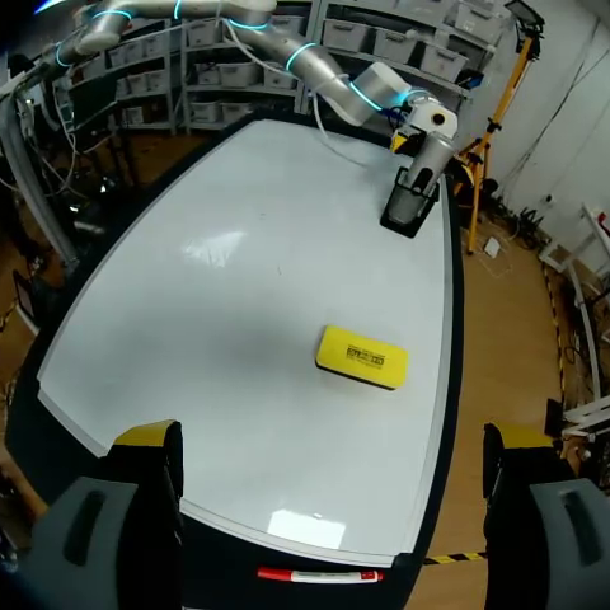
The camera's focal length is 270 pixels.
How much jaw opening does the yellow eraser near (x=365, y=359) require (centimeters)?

roughly 5.2 cm

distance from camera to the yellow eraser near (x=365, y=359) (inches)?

Roughly 12.2 in.

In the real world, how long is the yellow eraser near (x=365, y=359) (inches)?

Looks like 4.2 in.

